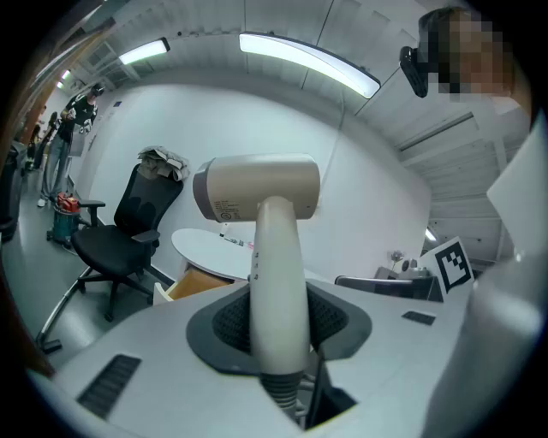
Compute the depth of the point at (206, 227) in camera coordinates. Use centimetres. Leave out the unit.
100.3
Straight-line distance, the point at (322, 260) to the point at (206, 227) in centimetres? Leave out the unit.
104.1
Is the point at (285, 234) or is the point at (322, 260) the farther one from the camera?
point at (322, 260)
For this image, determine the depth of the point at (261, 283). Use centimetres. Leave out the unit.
8.5
